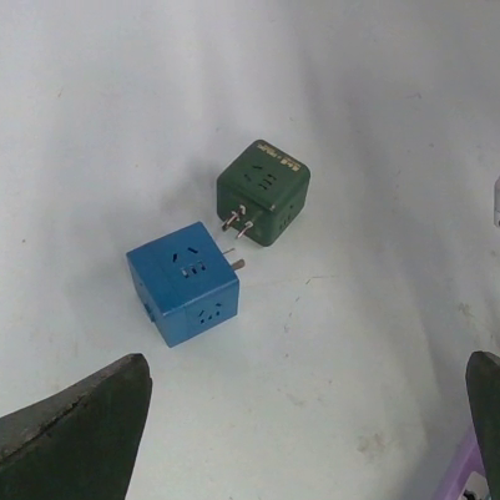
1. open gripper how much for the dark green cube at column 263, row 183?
I'd put it at 69 mm.
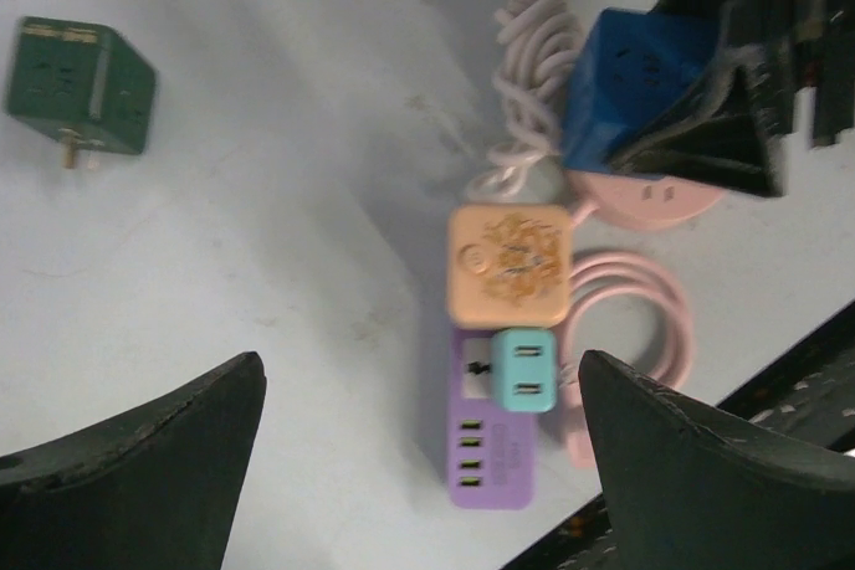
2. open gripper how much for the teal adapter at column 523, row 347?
I'd put it at 31 mm.
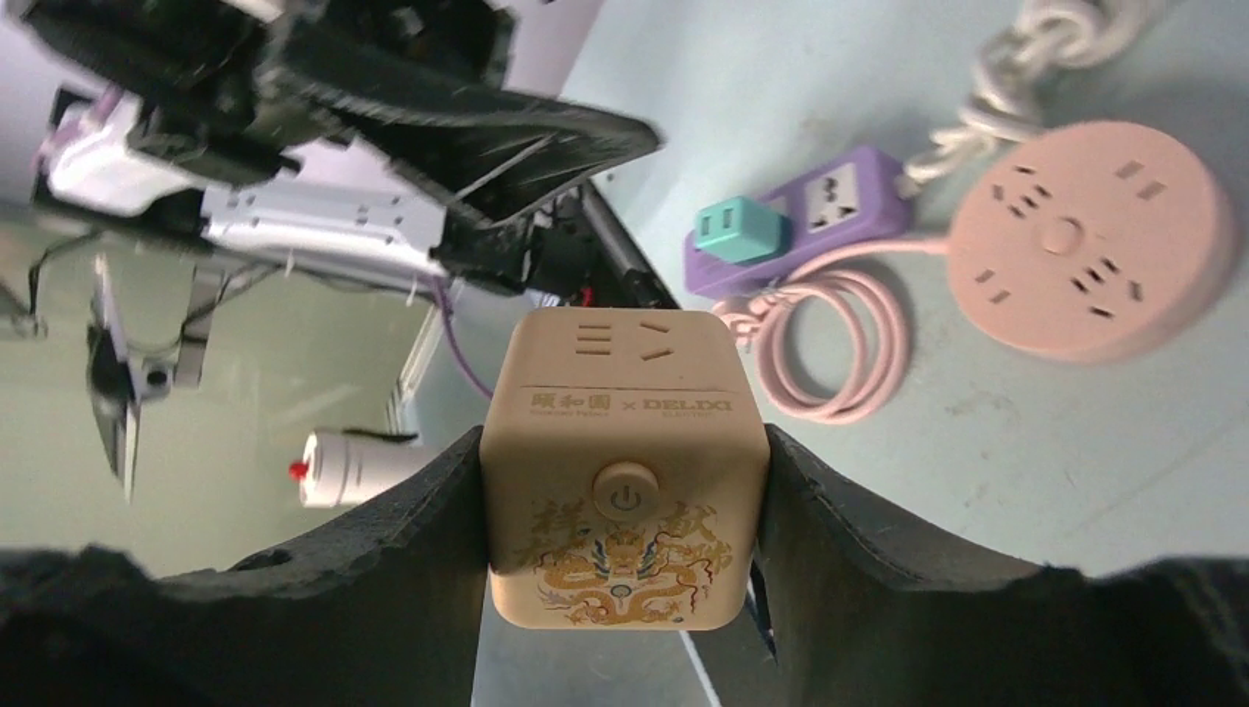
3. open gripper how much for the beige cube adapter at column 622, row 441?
I'd put it at 51 mm.
